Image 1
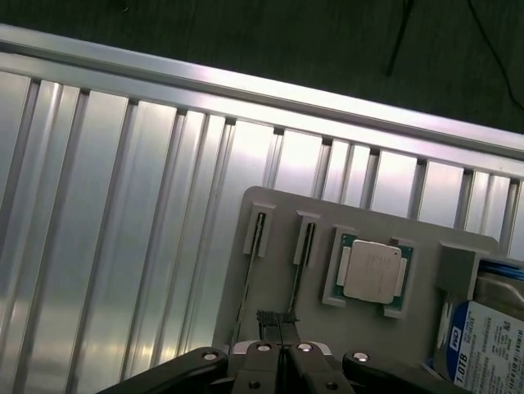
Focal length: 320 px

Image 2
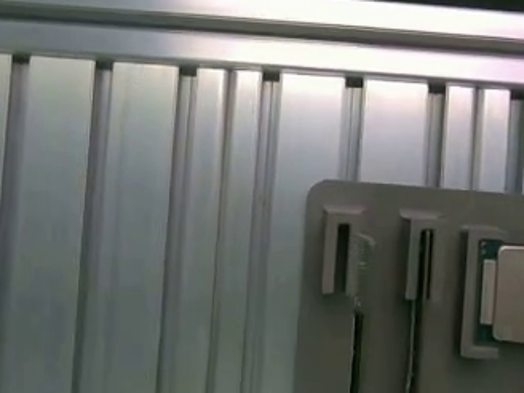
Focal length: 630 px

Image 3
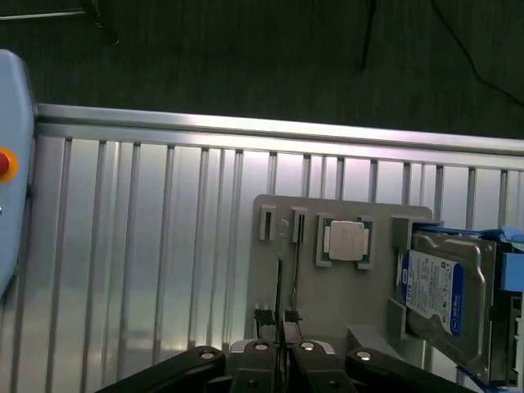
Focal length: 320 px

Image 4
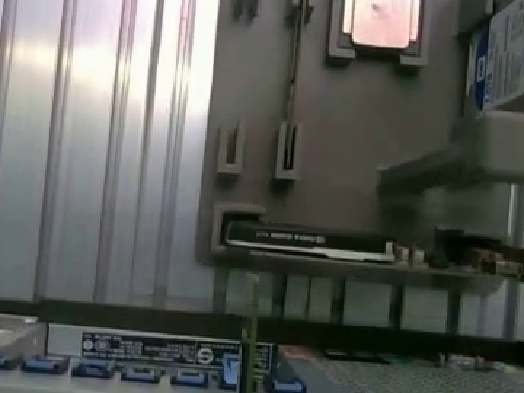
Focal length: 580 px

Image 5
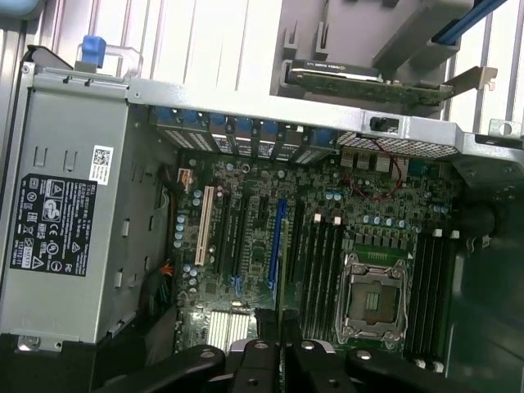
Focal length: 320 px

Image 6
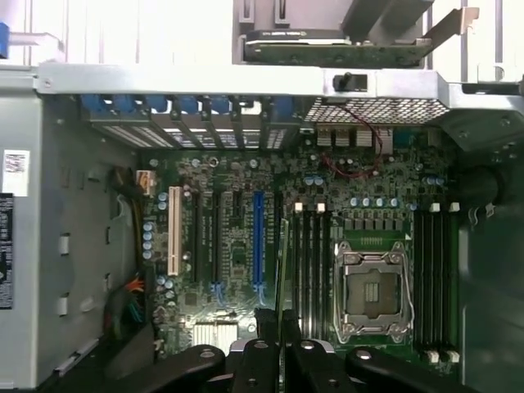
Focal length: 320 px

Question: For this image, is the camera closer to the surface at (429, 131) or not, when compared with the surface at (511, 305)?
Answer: no

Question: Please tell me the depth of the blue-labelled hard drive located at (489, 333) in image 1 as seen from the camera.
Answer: roughly 19.7 cm

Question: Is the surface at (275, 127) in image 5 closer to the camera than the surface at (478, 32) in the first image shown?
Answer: yes

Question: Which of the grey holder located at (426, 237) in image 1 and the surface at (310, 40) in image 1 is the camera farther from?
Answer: the surface at (310, 40) in image 1

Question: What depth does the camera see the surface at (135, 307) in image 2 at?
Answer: roughly 30.1 cm

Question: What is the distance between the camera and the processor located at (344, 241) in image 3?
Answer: roughly 35.6 cm

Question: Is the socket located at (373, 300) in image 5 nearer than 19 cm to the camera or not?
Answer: no

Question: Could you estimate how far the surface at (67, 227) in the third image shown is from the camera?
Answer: roughly 36.8 cm

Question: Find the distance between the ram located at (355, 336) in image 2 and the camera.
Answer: roughly 28.7 cm

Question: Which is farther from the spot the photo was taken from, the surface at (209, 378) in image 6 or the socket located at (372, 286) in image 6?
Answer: the socket located at (372, 286) in image 6

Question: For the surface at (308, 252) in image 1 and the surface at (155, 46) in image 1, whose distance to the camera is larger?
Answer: the surface at (155, 46) in image 1

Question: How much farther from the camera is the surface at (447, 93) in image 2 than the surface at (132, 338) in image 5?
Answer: 5.7 cm

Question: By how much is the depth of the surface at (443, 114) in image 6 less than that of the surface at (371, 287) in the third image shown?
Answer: 10.7 cm

